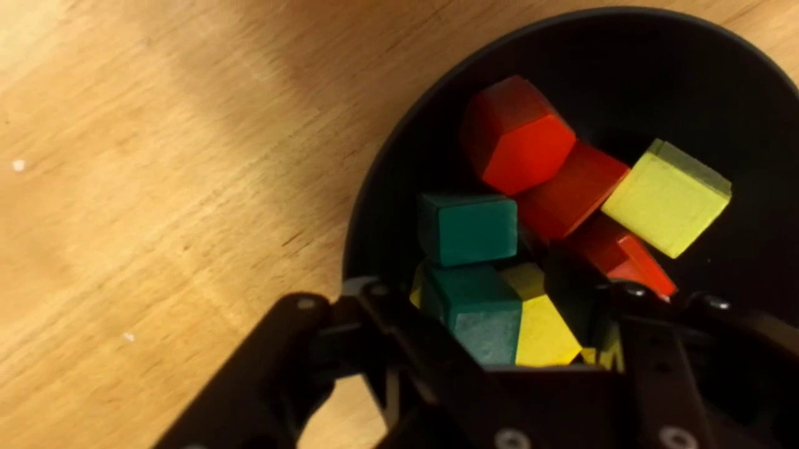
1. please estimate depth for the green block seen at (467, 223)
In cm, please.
about 17.1 cm
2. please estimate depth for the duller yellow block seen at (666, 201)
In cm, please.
about 17.3 cm
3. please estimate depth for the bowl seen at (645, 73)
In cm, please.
about 17.3 cm
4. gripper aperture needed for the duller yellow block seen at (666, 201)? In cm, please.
about 3.4 cm
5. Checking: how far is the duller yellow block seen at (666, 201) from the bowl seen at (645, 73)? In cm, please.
about 4.9 cm
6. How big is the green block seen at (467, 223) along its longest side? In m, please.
about 0.039 m
